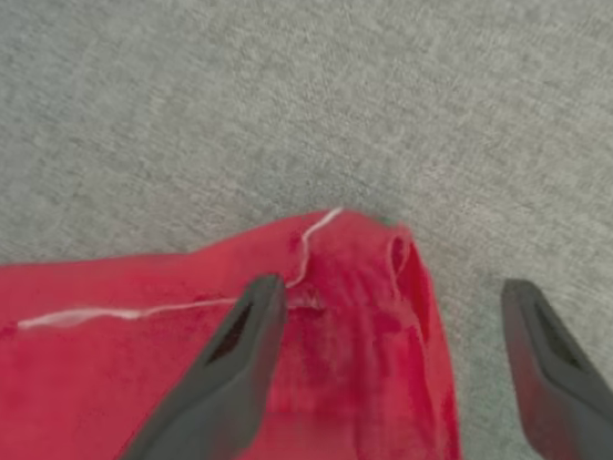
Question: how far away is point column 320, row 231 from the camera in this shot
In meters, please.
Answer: 0.118m

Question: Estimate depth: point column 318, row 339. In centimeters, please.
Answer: 12.2cm

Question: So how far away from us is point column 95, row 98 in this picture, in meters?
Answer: 0.130m

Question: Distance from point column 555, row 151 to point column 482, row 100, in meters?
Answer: 0.020m

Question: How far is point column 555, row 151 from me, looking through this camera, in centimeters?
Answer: 11.9cm

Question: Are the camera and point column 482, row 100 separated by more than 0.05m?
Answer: Yes

